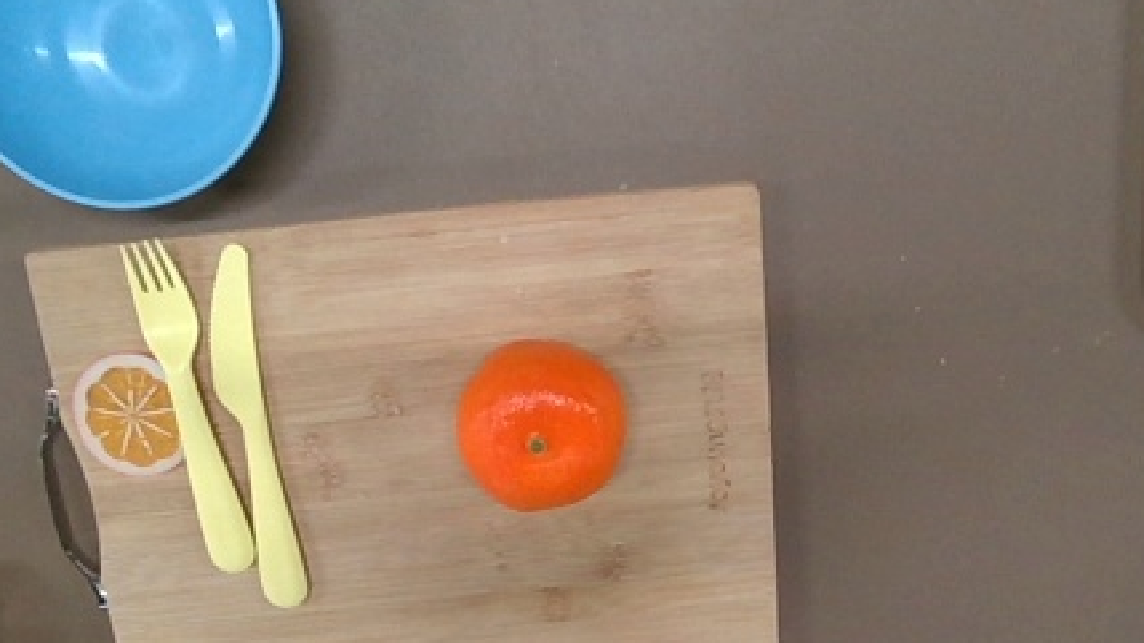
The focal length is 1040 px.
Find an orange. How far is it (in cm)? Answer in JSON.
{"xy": [545, 406], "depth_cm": 42.6}
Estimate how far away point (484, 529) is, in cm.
50.0
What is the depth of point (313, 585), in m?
0.505
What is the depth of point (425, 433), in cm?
48.6
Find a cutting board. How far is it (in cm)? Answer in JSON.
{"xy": [444, 593], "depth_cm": 50.9}
